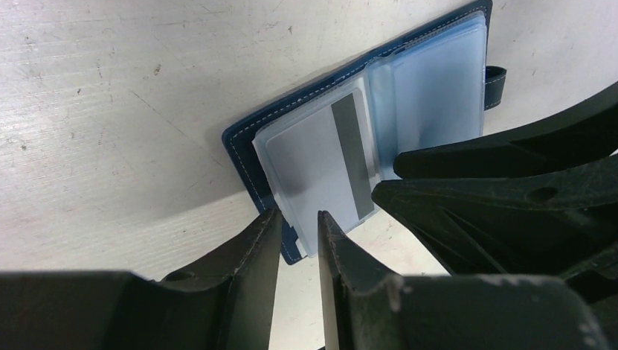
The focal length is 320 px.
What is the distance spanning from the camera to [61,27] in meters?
0.100

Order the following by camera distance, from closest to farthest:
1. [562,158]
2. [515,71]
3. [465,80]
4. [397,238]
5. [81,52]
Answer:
[81,52] → [562,158] → [465,80] → [515,71] → [397,238]

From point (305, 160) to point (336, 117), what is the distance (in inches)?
1.01

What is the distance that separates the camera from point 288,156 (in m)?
0.151

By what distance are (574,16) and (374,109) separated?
0.172 m

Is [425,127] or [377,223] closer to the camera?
[425,127]

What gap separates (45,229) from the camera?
12.7 centimetres

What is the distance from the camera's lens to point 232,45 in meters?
0.126

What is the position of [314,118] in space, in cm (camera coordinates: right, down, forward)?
(0.2, -2.6, 14.9)

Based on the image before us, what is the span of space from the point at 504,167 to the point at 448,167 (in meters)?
0.027

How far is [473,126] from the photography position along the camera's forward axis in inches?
7.76

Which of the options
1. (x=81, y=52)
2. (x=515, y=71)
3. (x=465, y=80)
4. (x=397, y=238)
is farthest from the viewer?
(x=397, y=238)

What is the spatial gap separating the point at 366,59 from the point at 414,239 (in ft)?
0.559

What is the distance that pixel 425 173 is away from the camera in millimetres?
186

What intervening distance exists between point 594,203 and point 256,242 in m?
0.107

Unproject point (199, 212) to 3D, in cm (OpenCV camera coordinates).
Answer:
(-5.4, 1.8, 15.8)

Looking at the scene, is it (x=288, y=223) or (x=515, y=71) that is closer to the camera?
(x=288, y=223)

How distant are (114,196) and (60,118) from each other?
0.120 ft

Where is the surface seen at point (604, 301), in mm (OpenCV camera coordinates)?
(105, 45, 112)

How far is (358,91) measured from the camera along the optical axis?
0.509 feet

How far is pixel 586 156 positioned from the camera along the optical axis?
0.137 m

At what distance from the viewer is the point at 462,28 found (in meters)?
0.161

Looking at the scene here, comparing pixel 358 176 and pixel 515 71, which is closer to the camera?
pixel 358 176
